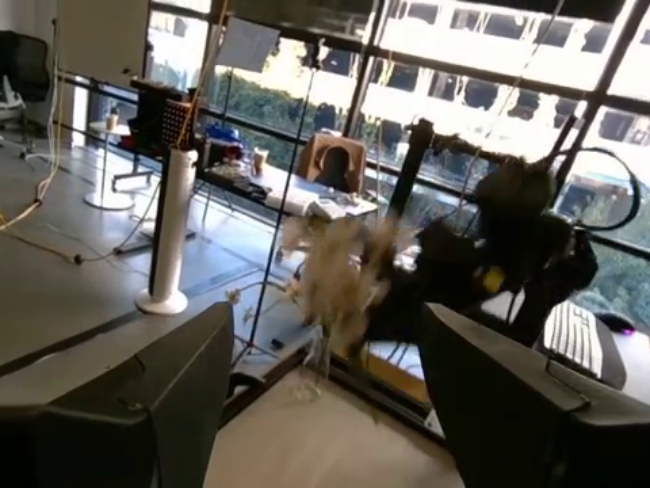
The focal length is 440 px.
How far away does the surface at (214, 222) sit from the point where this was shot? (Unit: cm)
395.7 centimeters
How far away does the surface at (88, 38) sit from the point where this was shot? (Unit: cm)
364.3 centimeters
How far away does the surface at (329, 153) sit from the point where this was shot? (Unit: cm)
349.8 centimeters
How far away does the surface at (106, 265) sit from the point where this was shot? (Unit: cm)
274.1 centimeters
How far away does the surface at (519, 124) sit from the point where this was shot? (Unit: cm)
323.9 centimeters
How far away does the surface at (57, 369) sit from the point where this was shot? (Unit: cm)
180.0 centimeters
